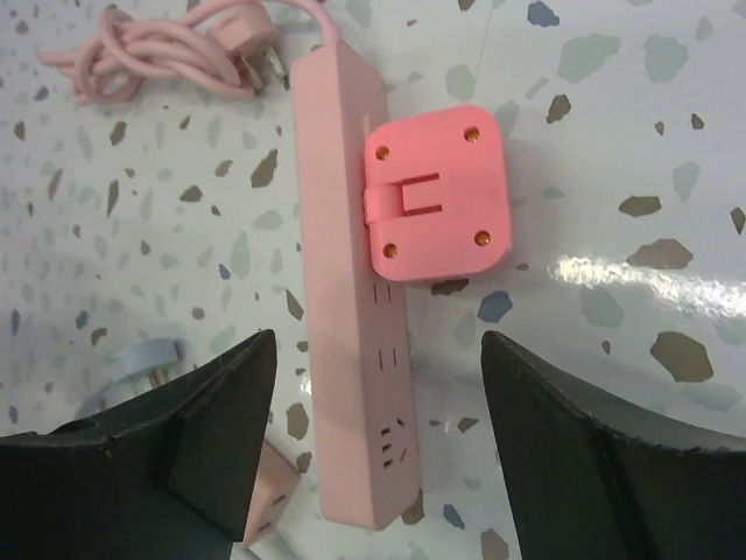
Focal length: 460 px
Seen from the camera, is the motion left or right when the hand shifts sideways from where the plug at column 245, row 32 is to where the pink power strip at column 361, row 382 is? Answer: right
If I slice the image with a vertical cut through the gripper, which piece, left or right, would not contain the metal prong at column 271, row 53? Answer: right
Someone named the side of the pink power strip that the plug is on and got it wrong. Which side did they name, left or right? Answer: right
